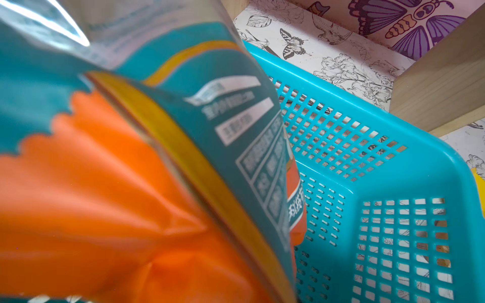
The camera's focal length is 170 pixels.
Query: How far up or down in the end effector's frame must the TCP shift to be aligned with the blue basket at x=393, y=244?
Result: down: 3.0 in
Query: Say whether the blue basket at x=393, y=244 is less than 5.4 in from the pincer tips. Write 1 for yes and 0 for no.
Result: 0
